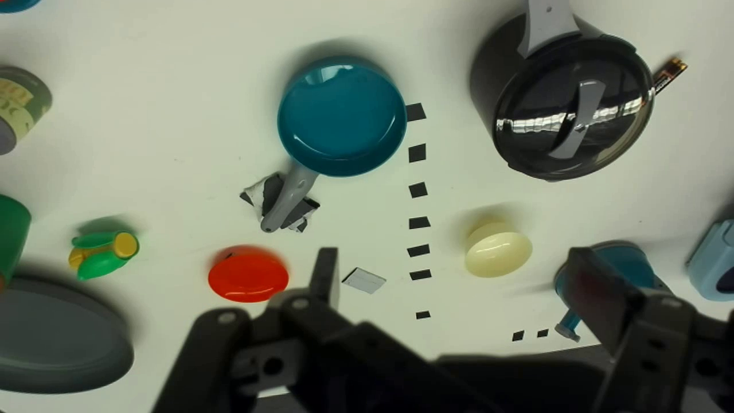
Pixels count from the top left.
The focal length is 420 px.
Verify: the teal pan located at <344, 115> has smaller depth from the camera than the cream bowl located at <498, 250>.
yes

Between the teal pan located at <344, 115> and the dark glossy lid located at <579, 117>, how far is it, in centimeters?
20 cm

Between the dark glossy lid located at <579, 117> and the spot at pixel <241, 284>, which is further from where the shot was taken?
the spot at pixel <241, 284>

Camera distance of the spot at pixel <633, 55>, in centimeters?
29 cm

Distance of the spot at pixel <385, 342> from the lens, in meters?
0.09 m

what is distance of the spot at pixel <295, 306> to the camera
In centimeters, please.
11 cm

